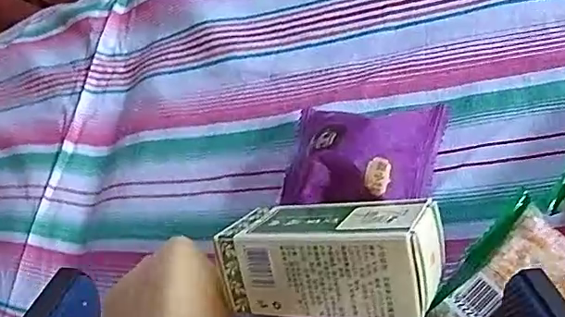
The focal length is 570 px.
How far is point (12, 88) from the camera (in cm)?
42.7
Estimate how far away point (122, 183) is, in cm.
29.9
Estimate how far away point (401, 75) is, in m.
0.258
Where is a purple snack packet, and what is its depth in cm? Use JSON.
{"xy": [349, 158], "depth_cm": 20.8}
